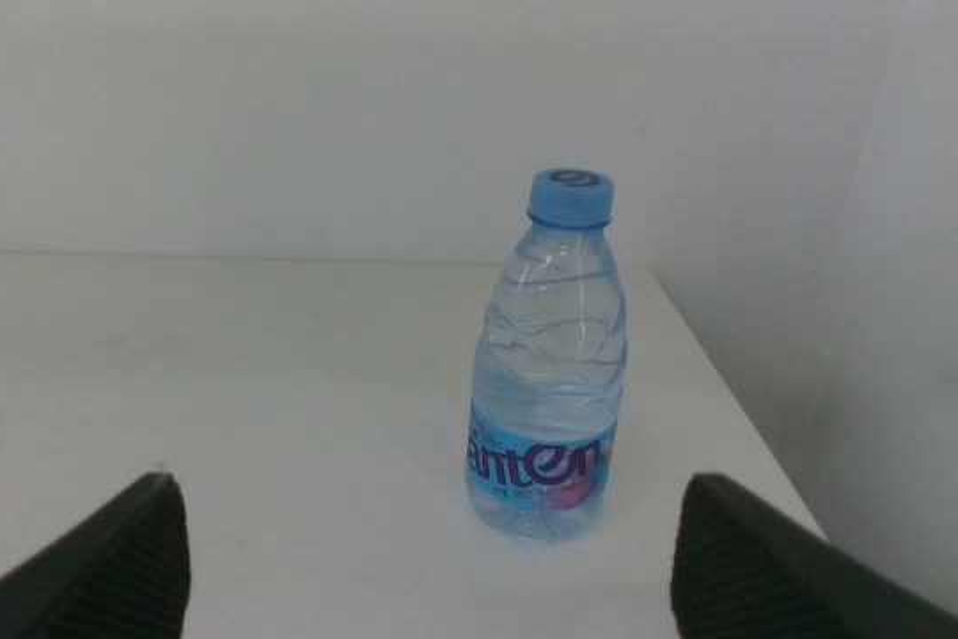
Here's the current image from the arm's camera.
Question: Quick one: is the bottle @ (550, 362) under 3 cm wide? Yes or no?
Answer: No.

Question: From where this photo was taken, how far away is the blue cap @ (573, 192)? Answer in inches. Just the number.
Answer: 12.0

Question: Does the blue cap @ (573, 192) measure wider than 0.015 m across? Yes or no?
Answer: Yes.

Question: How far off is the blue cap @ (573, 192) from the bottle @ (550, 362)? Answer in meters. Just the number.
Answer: 0.071

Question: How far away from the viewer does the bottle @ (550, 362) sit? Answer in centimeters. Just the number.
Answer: 33.0

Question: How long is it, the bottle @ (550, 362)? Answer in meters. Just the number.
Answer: 0.168

